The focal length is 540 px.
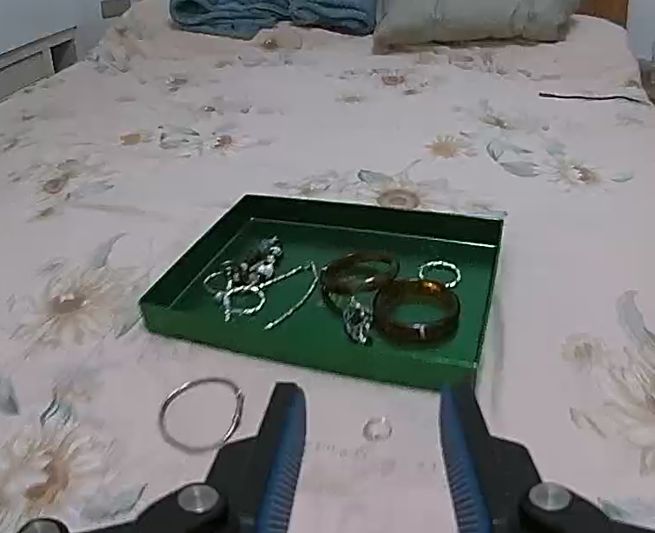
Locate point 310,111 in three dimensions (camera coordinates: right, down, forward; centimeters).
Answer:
(-3.4, -28.2, 95.0)

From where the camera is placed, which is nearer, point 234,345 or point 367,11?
point 234,345

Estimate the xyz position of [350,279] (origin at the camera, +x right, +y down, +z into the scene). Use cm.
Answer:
(2.1, 1.2, 49.3)

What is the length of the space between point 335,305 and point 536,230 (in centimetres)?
25.0

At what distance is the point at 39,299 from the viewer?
514 mm

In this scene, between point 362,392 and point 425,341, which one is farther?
point 425,341

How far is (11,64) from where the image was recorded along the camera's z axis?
5.972 feet

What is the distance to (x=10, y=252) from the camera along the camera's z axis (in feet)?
1.981

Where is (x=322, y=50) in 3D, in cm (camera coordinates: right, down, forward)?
(-2.0, -58.7, 137.9)

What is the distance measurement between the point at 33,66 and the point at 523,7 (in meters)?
1.936

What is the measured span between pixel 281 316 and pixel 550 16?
1.147 metres

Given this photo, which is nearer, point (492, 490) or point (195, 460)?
point (492, 490)

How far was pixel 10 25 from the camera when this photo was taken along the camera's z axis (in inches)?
69.28

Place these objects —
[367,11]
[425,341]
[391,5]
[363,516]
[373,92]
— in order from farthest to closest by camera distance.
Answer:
[367,11], [391,5], [373,92], [425,341], [363,516]

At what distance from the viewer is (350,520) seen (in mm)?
302

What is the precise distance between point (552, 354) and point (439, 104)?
26.44 inches

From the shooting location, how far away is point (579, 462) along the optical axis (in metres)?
0.310

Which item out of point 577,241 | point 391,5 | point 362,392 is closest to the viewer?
point 362,392

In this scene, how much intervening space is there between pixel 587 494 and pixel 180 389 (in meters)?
0.307

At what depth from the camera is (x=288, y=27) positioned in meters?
1.485

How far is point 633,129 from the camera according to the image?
82.9 centimetres

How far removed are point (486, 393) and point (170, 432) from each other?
235mm

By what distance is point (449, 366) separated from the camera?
0.366 m
